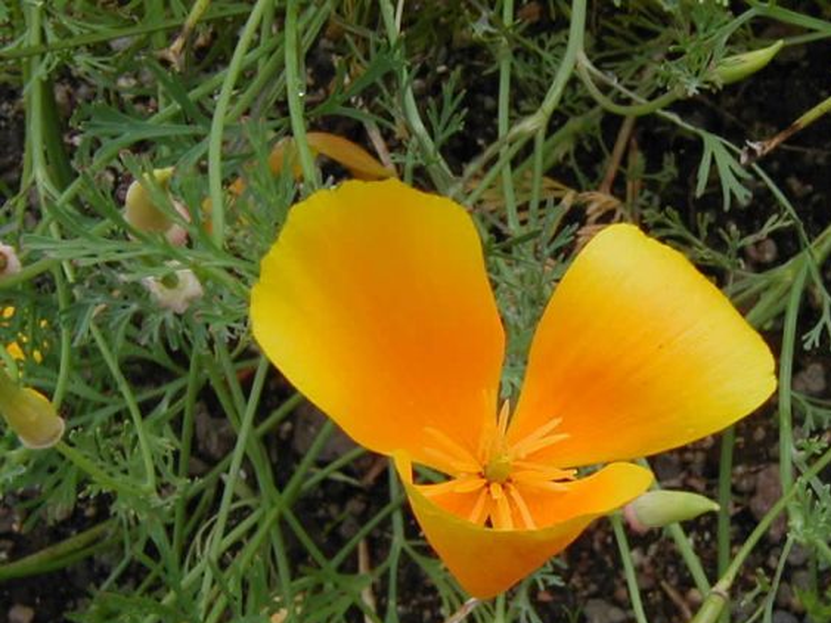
Please work out how wide the orange petal located at (x=384, y=316) is. (in mm) Return JSON. -> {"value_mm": 37}
need width of the flower center located at (x=496, y=474)
(in mm) Return JSON. -> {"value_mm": 20}
Now find how far the green stem located at (x=632, y=580) is from the flower center located at (x=496, y=474). (in mm) Return JSON. -> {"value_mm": 42}
